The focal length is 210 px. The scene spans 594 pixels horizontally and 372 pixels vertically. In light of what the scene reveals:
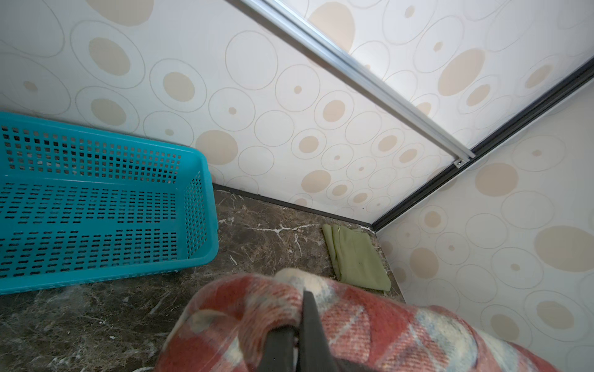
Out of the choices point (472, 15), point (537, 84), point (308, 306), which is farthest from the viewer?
point (537, 84)

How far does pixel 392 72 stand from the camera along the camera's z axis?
1.550 feet

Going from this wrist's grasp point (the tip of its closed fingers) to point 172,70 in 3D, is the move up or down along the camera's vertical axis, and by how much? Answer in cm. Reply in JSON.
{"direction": "up", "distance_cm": 26.0}

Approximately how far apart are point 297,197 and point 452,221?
1.805 ft

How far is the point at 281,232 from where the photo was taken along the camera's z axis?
0.620 metres

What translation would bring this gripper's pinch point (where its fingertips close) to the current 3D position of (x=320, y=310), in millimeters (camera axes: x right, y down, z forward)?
(14, 9, 14)

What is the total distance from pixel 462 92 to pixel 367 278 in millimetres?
557

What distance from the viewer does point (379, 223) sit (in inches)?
37.08

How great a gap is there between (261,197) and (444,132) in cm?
57.0

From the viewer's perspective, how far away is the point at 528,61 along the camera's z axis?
1.647 feet

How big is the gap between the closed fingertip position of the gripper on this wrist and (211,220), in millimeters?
345

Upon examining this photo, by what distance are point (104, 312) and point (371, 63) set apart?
2.132 ft

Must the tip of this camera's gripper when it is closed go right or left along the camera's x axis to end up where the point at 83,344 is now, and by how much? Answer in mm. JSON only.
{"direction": "left", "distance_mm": 300}

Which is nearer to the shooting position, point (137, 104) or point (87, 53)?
point (87, 53)

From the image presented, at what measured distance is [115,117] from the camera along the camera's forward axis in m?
0.443

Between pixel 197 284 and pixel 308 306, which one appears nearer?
pixel 308 306

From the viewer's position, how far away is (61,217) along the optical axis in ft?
1.190

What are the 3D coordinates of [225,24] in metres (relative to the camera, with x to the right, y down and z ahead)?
(-0.121, -0.266, 0.366)

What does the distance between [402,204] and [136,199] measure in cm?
90.4

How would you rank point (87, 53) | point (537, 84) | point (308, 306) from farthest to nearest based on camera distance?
point (537, 84) → point (87, 53) → point (308, 306)

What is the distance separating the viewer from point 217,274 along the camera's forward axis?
1.477 feet

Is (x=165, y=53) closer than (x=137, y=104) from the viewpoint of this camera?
Yes

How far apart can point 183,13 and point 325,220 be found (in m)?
0.647

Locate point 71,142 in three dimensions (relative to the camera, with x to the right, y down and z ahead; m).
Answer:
(-0.397, -0.072, 0.369)

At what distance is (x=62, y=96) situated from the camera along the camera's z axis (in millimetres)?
398

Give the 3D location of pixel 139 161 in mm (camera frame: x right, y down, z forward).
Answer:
(-328, -48, 441)

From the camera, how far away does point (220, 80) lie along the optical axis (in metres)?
0.431
